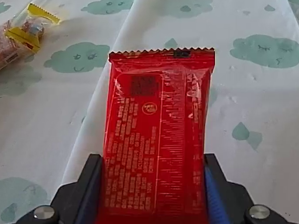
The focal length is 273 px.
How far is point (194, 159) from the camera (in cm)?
10.8
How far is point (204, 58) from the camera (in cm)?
14.6
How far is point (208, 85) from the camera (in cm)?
13.5
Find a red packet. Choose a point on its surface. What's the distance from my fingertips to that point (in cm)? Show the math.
Where the fingertips would meet: pixel (152, 163), depth ≈ 12.9 cm
Red packet: pixel (158, 136), depth ≈ 11.8 cm
Ahead = object depth - fingertip depth = 11.8 - 12.9 = -1.1 cm
Right of the fingertips ≈ 0.2 cm
Down from the fingertips ≈ -1.5 cm
Distance = √(ahead² + right² + down²) = √((-1.1)² + 0.2² + (-1.5)²) = 1.9 cm
